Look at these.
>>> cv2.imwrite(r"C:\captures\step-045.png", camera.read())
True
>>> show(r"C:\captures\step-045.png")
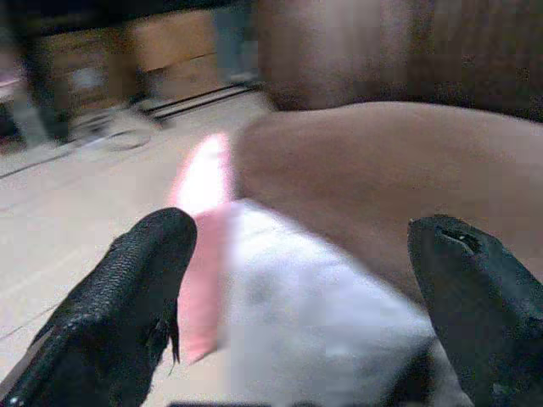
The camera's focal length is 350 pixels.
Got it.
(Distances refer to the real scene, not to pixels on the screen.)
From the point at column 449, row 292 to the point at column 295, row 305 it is 281 mm.
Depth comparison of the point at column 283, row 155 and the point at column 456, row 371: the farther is the point at column 283, row 155.
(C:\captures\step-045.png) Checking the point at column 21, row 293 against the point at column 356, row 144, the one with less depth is the point at column 356, row 144.
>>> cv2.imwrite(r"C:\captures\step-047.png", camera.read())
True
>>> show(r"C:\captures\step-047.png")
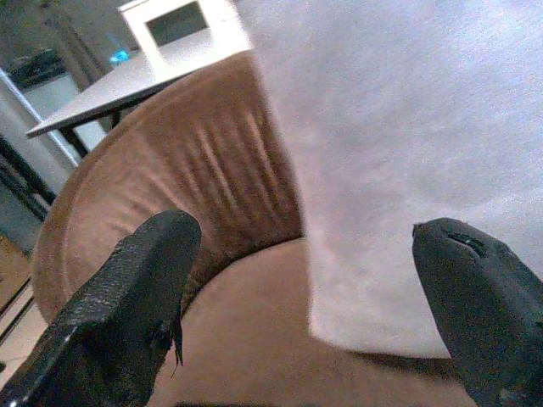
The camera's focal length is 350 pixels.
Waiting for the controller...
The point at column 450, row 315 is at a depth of 83 mm.
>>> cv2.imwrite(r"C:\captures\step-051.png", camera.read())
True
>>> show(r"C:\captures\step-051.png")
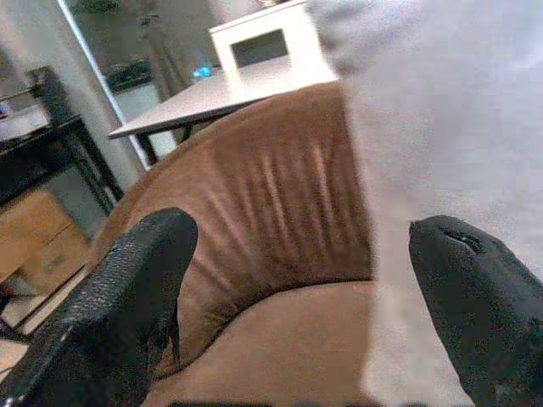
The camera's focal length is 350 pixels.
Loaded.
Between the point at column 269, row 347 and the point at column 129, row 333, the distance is 594 mm.
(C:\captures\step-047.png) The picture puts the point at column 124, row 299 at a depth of 62 mm.
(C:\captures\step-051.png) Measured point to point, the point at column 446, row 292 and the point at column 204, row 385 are 604 mm apart.
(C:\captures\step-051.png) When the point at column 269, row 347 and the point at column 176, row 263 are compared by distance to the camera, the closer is the point at column 176, row 263.
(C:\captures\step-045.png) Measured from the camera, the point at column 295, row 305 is 348 mm away.
